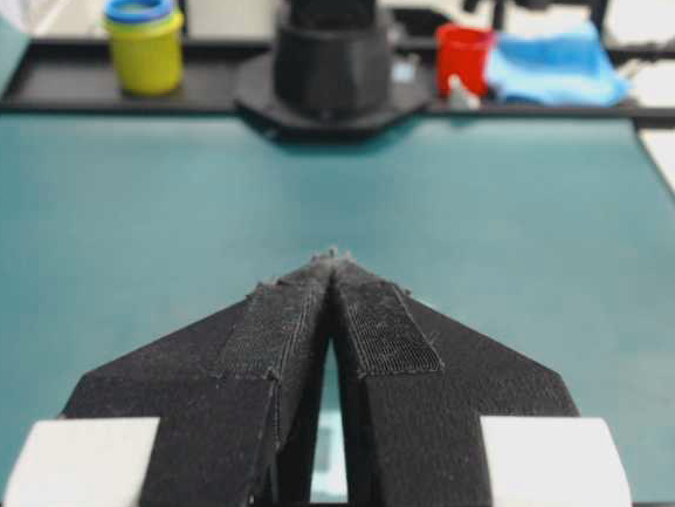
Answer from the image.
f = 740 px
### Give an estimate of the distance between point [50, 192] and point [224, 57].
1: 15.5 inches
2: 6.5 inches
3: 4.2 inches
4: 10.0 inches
4

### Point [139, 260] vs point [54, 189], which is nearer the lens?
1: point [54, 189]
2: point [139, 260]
2

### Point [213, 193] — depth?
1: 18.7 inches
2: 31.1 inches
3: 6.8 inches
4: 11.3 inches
1

